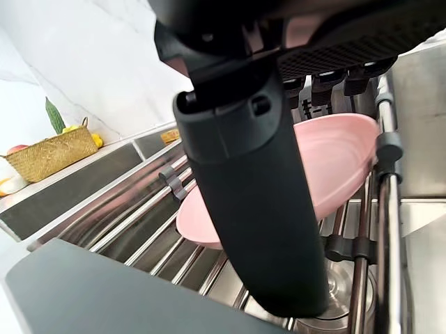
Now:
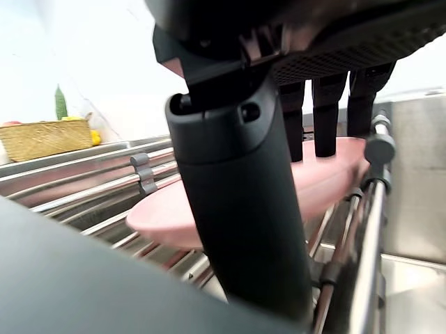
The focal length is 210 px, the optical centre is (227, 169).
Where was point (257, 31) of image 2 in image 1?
on the gripper
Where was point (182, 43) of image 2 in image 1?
on the gripper
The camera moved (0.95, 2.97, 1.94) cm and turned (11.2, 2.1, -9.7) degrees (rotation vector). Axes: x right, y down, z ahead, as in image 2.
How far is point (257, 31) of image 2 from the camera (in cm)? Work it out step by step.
Match in image 1: it moves with the camera, so can't triangulate
Depth ≈ 4.5 cm
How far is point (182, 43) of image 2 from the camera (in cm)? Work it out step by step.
Match in image 1: it moves with the camera, so can't triangulate
Depth ≈ 4.7 cm
